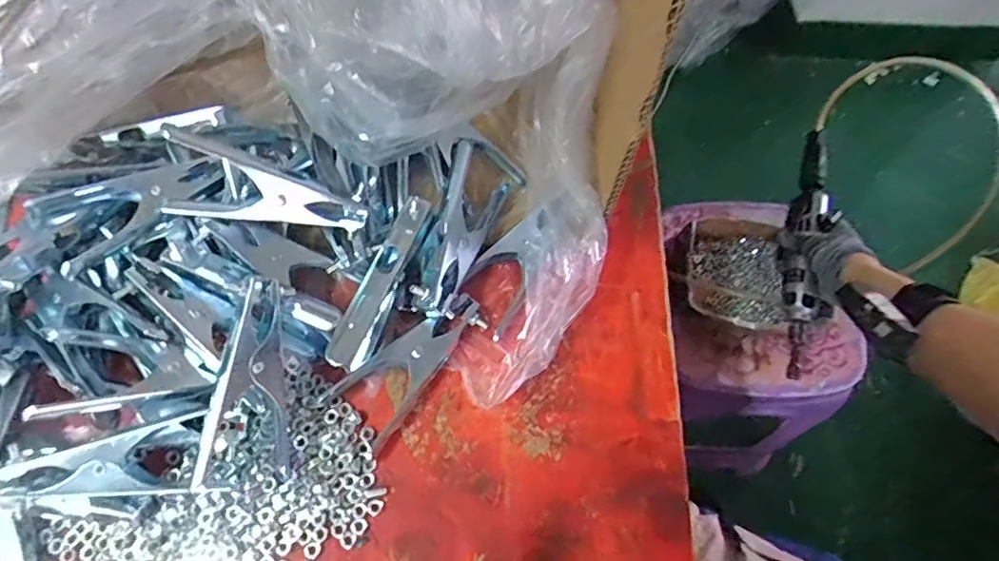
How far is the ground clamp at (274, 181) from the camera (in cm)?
40.9
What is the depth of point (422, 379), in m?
0.429
